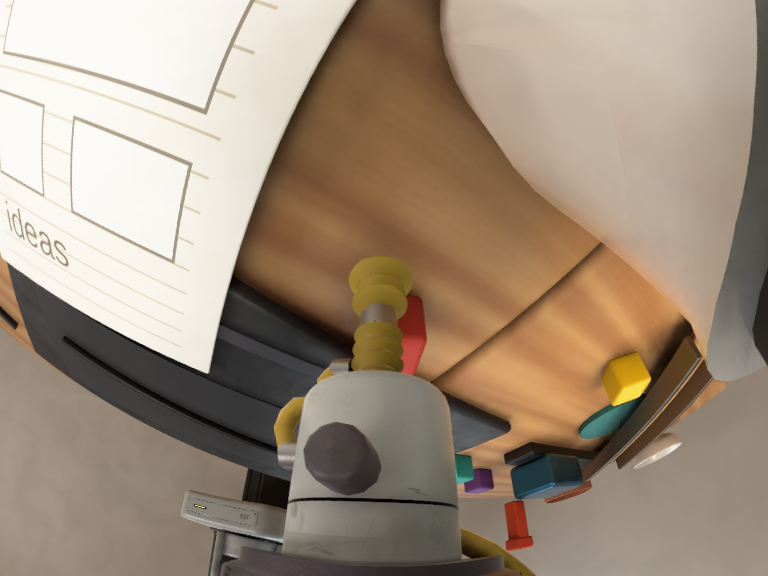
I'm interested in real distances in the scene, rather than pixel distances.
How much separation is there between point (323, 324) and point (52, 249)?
0.204 metres

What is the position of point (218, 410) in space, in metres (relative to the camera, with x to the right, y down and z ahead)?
(-0.156, 0.116, 0.256)

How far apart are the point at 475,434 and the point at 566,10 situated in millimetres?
325

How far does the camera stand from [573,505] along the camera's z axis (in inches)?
40.77

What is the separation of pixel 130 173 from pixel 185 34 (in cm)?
6.9

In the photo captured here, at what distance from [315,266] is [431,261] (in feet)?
0.203

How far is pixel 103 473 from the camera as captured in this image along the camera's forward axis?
1587 millimetres

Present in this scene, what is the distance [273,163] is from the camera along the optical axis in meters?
0.130

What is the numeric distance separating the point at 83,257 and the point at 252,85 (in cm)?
15.7

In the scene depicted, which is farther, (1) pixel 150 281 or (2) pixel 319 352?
(2) pixel 319 352

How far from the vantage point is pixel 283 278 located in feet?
0.570

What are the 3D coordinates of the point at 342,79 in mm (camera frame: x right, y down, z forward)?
(-16, -82, 106)

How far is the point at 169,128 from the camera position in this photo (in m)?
0.098

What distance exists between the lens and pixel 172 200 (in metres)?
0.119

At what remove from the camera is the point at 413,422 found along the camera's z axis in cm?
6.2

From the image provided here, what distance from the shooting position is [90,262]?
138mm

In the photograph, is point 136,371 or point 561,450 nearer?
point 136,371

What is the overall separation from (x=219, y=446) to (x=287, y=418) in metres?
0.349

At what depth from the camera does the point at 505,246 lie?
6.23 inches

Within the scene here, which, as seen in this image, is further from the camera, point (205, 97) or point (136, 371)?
point (136, 371)

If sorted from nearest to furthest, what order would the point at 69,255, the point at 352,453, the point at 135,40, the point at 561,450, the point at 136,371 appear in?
the point at 352,453 → the point at 135,40 → the point at 69,255 → the point at 136,371 → the point at 561,450

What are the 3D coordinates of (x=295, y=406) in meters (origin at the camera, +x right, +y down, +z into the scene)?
(-0.026, 0.035, 0.086)

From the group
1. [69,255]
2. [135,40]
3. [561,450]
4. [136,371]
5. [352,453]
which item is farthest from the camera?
[561,450]
